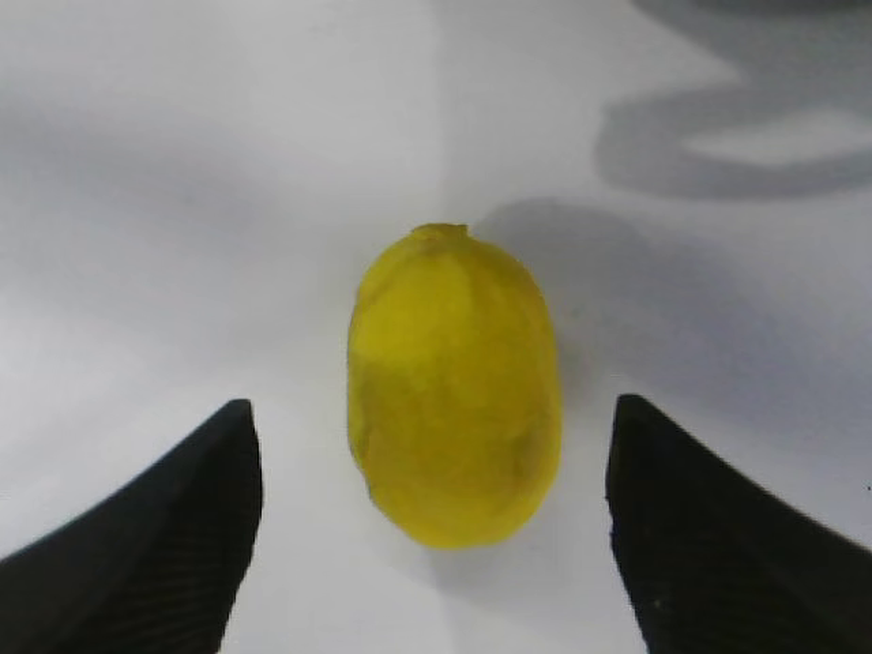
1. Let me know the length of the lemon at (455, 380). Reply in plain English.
7 centimeters.
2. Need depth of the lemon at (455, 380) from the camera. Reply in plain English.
13 centimeters, roughly.
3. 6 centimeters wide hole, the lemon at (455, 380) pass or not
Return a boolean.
true
